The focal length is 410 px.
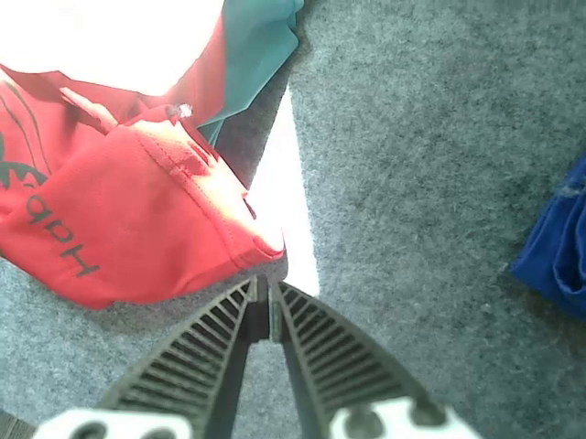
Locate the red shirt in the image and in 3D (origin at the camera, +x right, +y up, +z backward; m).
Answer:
(120,220), at (-0.083, 0.000, -0.202)

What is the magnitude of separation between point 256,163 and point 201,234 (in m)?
0.065

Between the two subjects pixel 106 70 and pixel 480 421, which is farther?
pixel 480 421

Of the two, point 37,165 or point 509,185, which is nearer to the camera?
point 37,165

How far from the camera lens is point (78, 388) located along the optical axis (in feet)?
0.898

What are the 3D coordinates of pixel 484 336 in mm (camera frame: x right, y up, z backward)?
(119, -71, -254)

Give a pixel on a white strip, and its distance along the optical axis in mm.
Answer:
(285,201), 257 mm

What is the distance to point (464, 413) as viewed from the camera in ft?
0.851

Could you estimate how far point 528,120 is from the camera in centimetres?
24.5

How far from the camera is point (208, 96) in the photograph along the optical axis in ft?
0.648

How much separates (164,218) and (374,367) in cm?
14.4

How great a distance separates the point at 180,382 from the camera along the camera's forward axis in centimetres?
8.9

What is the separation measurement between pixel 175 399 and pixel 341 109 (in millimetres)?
203

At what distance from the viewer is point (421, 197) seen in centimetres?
25.1

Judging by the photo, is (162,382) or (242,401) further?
(242,401)

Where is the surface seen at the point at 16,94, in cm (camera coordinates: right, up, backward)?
(-13.3, 6.1, -20.0)

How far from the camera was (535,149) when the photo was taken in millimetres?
245

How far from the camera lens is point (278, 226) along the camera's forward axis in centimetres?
25.8

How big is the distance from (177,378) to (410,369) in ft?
0.671
